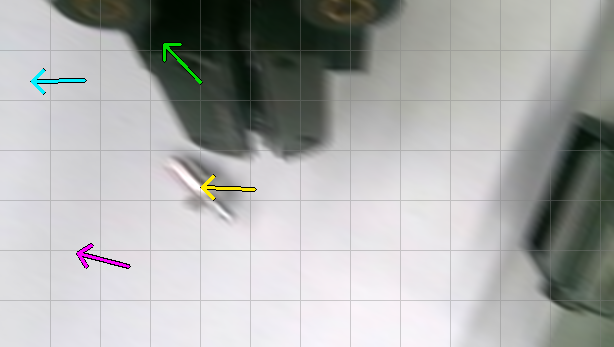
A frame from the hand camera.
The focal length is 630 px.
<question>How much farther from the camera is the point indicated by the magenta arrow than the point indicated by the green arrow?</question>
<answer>69mm</answer>
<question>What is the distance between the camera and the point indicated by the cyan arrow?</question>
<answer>141mm</answer>
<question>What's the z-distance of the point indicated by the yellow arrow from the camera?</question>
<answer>132mm</answer>
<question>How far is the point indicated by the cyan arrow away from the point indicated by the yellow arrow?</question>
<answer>47mm</answer>
